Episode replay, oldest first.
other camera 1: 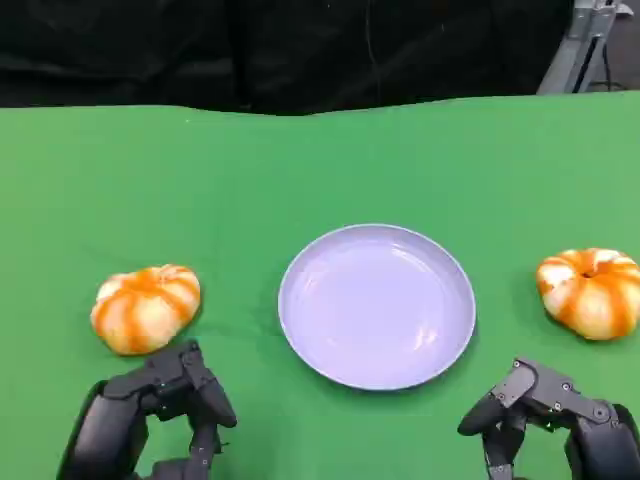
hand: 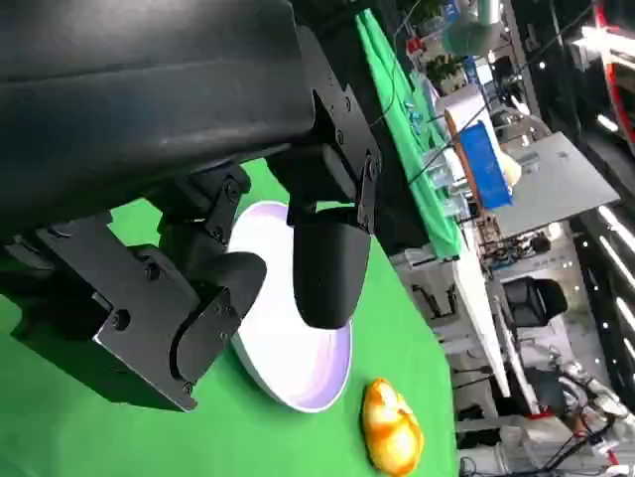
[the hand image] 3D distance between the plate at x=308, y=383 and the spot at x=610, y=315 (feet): 14
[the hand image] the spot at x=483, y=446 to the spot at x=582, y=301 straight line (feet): 7
